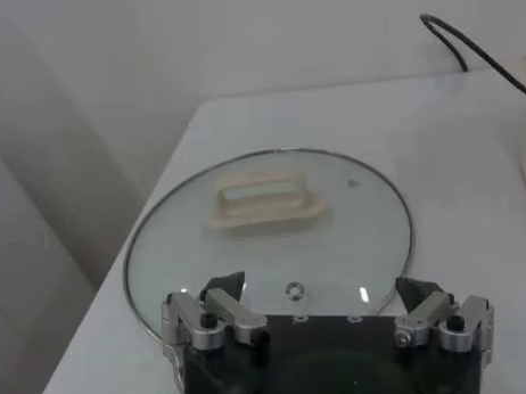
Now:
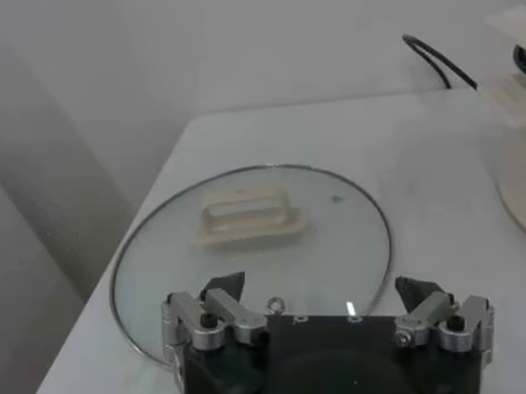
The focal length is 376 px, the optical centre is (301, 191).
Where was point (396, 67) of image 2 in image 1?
[412, 50]
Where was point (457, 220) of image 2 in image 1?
[479, 204]
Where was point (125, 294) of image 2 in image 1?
[139, 279]
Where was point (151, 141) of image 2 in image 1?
[161, 128]
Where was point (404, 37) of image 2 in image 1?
[422, 16]
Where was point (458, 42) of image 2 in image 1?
[477, 23]
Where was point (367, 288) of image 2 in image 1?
[388, 273]
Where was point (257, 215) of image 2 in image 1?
[274, 199]
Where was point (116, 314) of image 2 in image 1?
[130, 299]
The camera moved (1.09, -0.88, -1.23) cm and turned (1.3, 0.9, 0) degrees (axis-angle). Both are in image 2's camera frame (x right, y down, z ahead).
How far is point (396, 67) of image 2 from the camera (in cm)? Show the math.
Match in image 1: (412, 50)
Lens distortion: small
With the camera's turn undone = (412, 50) rotated by (-1.3, -0.9, 0) degrees = (405, 60)
Shift in x = 405 - 396 = 9 px, too small to triangulate
Estimated depth ≈ 62.6 cm
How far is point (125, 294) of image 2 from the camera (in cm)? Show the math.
Match in image 1: (139, 279)
Lens distortion: small
With the camera's turn undone = (139, 279) rotated by (-1.3, -0.9, 0) degrees = (131, 289)
Shift in x = 131 - 125 = 6 px, too small to triangulate
Estimated depth ≈ 35.0 cm
